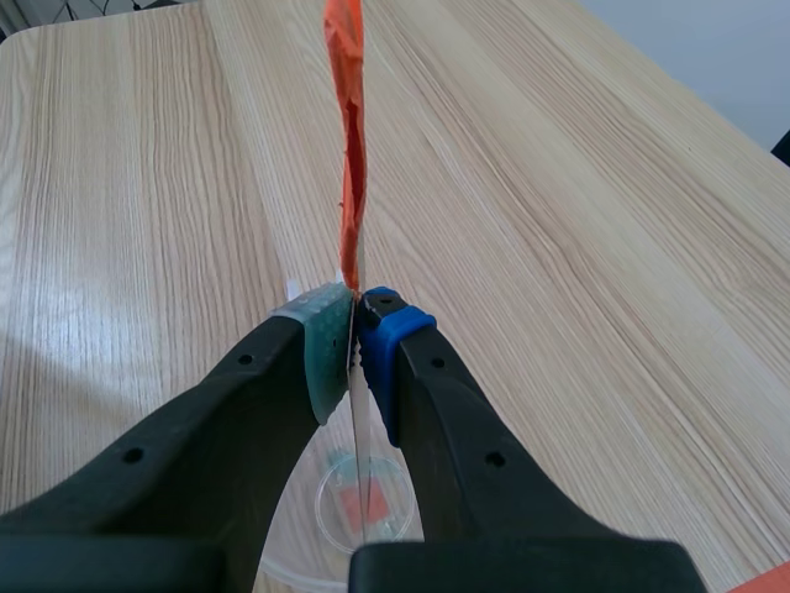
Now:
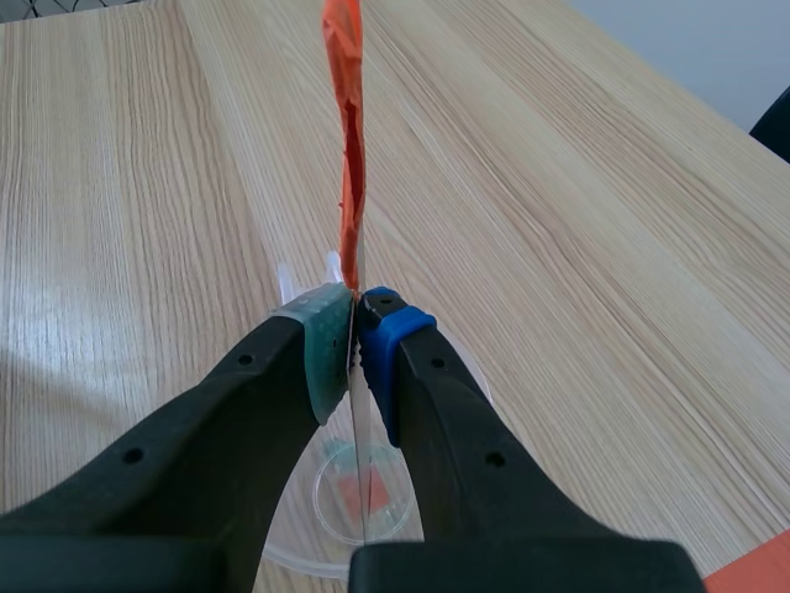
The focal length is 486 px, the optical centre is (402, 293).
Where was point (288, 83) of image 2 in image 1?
[308, 90]
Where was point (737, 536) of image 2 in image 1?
[735, 566]
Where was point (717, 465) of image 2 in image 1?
[718, 492]
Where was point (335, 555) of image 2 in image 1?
[335, 564]
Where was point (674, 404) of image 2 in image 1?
[677, 428]
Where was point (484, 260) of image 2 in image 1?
[494, 275]
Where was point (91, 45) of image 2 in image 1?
[120, 49]
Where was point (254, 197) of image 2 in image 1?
[271, 205]
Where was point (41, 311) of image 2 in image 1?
[63, 312]
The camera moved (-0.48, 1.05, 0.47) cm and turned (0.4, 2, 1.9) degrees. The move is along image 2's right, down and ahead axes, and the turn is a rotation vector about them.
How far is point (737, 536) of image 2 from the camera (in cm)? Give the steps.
In image 1: (735, 566)
Lens distortion: small
Corrected for the turn = (735, 566) rotated by (-0.4, -2, -1.9) degrees = (721, 553)
Parallax in y = 553 - 536 = 17 px
Pixels from centre = 553 - 293 = 260 px
Depth = (focal length × move down - pixels from centre × move ahead) / parallax = (486 × 1.05 - 260 × 0.47) / 17 = (510.3 - 122.2) / 17 = 388.1 / 17 = 22.8 cm
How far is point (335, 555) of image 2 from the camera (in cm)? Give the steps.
In image 1: (335, 564)
Lens distortion: small
Corrected for the turn = (335, 564) rotated by (-0.4, -2, -1.9) degrees = (327, 572)
Parallax in y = 572 - 555 = 17 px
Pixels from centre = 572 - 293 = 279 px
Depth = (focal length × move down - pixels from centre × move ahead) / parallax = (486 × 1.05 - 279 × 0.47) / 17 = (510.3 - 131.13) / 17 = 379.17 / 17 = 22.3 cm
